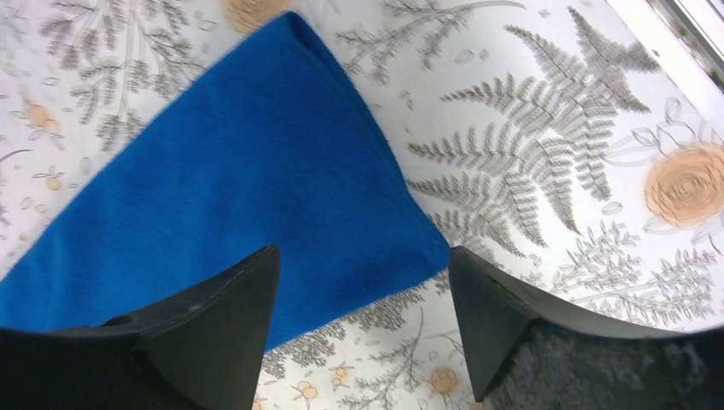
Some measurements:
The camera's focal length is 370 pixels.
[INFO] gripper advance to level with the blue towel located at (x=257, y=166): 0.067 meters
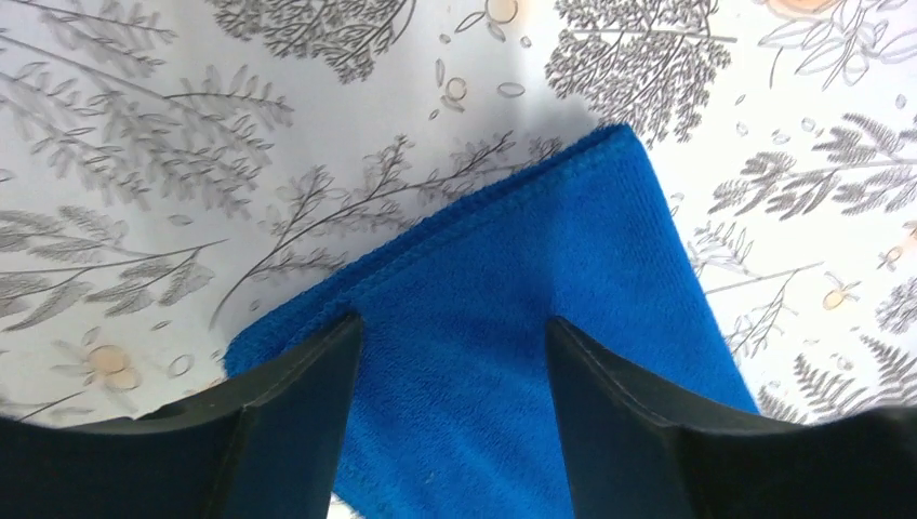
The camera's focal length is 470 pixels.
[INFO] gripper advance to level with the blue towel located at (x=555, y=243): 0.021 meters
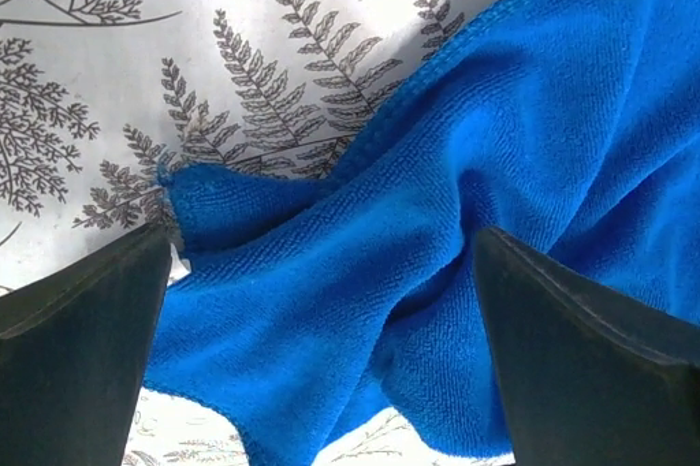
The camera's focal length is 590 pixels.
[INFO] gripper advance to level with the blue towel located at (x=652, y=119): 0.059 meters
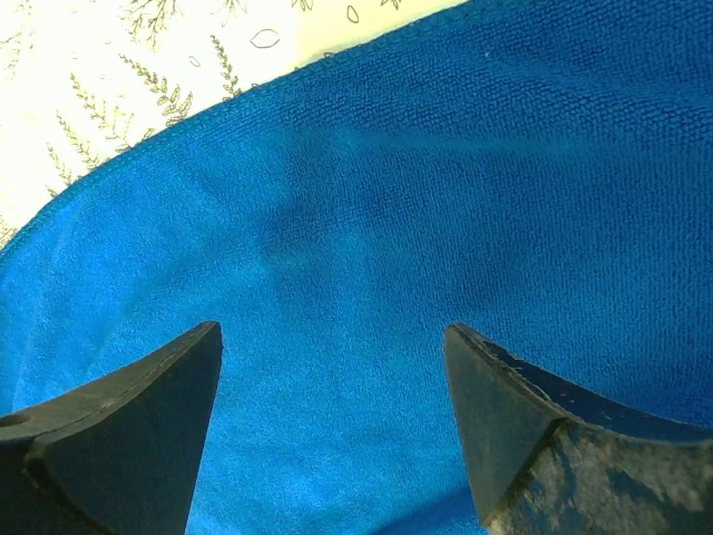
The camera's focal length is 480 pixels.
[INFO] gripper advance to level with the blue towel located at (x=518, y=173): 0.027 meters
